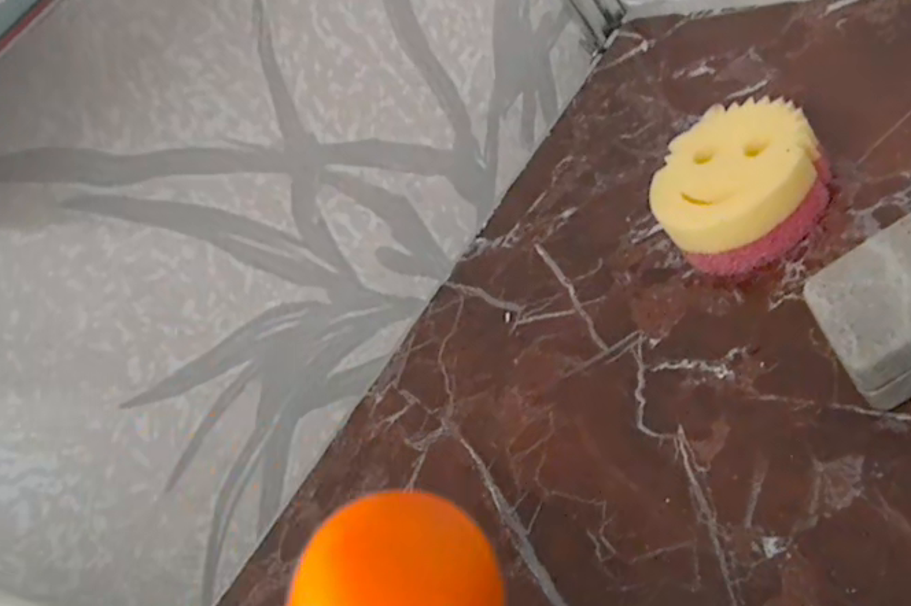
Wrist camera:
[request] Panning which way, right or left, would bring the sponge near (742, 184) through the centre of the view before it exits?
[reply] Right.
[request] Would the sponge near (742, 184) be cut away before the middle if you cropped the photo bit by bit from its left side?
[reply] No.
